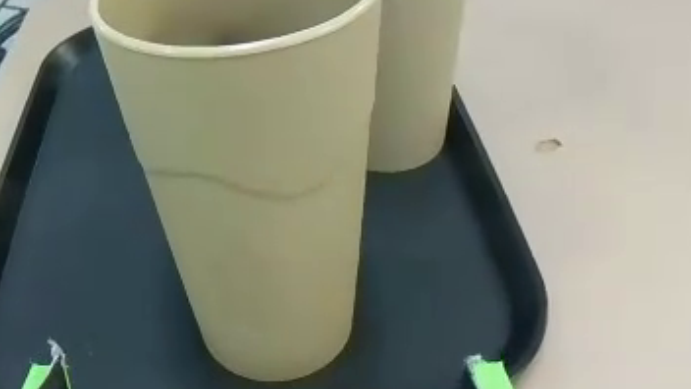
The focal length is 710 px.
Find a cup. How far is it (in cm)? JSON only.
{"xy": [212, 20], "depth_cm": 24.7}
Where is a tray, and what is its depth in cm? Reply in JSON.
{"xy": [73, 266], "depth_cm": 33.9}
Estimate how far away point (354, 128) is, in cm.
20.6
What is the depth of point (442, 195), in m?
0.35
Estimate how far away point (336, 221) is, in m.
0.23
